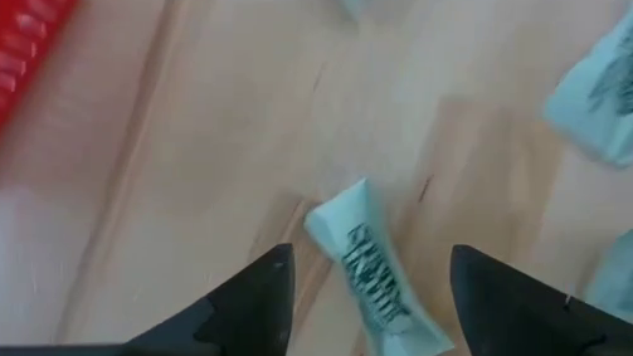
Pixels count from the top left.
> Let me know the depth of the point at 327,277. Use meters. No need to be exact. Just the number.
0.13
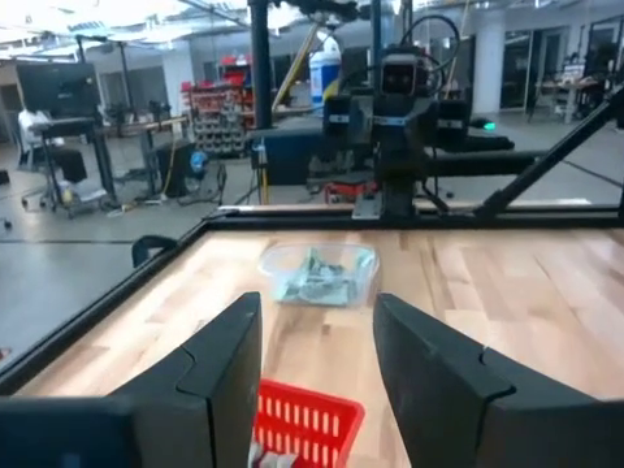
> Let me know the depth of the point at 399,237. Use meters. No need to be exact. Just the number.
0.76
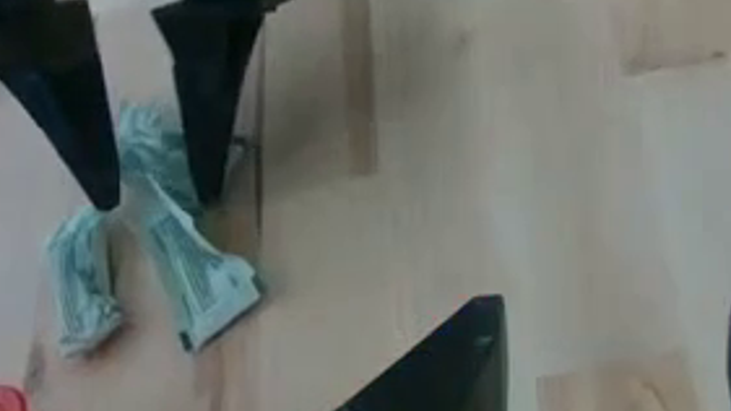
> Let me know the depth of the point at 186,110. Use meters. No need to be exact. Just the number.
0.29
